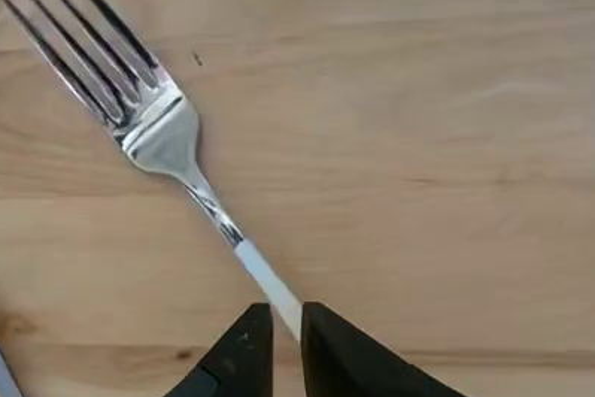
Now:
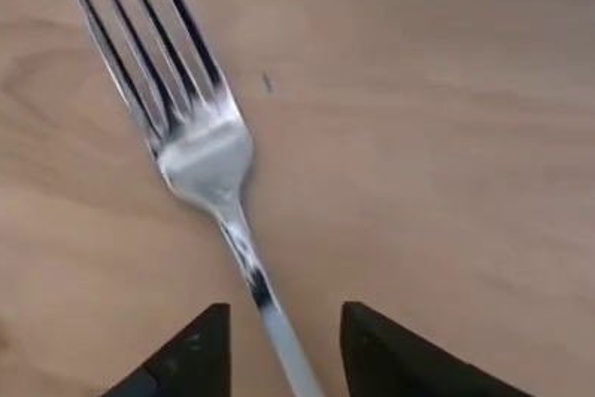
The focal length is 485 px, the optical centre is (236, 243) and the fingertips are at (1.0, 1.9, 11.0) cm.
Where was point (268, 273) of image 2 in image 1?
[235, 221]
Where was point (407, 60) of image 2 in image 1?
[308, 11]
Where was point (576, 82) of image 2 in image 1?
out of view
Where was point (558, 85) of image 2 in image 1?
[438, 4]
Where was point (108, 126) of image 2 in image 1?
[74, 127]
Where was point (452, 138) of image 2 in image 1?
[360, 68]
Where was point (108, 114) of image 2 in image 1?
[72, 117]
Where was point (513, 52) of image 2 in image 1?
out of view
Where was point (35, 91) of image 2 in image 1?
[5, 113]
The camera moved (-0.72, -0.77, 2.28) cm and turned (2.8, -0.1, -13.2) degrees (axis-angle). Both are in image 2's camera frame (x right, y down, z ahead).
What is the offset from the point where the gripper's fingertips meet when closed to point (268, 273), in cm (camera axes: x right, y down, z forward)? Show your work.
Match in image 1: (235, 221)
Lens distortion: small
Corrected for the turn = (235, 221) rotated by (-2.8, 0.1, 13.2) degrees = (238, 245)
Disparity in x = 238 - 268 = -30 px
Pixels from centre = 238 - 236 = 2 px
Depth = (focal length * move right - pixels from centre * move ahead) / disparity = (485 * (-0.72) - 2 * 2.28) / (-30) = (-349.2 - 4.56) / (-30) = -353.76 / (-30) = 11.8 cm
Right of the camera = (x - centre x) * depth / focal length = (268 - 236) * 11.8 / 485 = 0.8 cm
Down from the camera = (y - centre y) * depth / focal length = (273 - 243) * 11.8 / 485 = 0.7 cm
From the fingertips = (right, down, depth) - fingertips = (0.8, 0.7, 11.8) - (1.0, 1.9, 11.0) = (-0.2, -1.2, 0.8) cm
Would the fingertips close on that exact spot? maybe
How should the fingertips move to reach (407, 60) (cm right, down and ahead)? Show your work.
Match in image 1: (308, 11)
Lens distortion: small
Corrected for the turn = (308, 11) rotated by (-2.8, 0.1, 13.2) degrees = (355, 61)
Disparity in x = 355 - 407 = -52 px
Pixels from centre = 355 - 236 = 119 px
Depth = (focal length * move right - pixels from centre * move ahead) / disparity = (485 * (-0.72) - 119 * 2.28) / (-52) = (-349.2 - 271.32) / (-52) = -620.52 / (-52) = 11.9 cm
Right of the camera = (x - centre x) * depth / focal length = (407 - 236) * 11.9 / 485 = 4.2 cm
Down from the camera = (y - centre y) * depth / focal length = (60 - 243) * 11.9 / 485 = -4.5 cm
From the fingertips = (right, down, depth) - fingertips = (4.2, -4.5, 11.9) - (1.0, 1.9, 11.0) = (3.2, -6.4, 0.9) cm
Would the fingertips close on that exact spot? no
